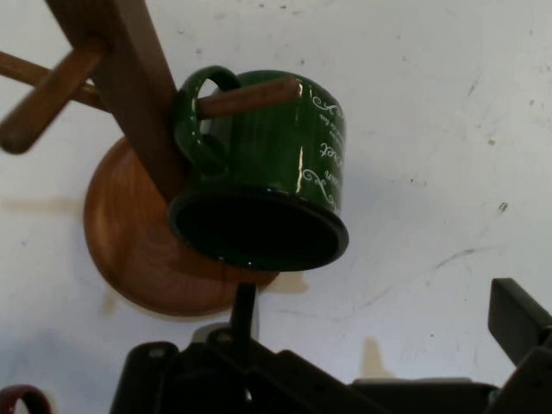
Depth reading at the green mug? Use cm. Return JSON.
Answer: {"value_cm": 22.8}
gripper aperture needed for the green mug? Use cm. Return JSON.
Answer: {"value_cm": 7.3}
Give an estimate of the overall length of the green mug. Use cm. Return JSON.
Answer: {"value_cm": 11.0}
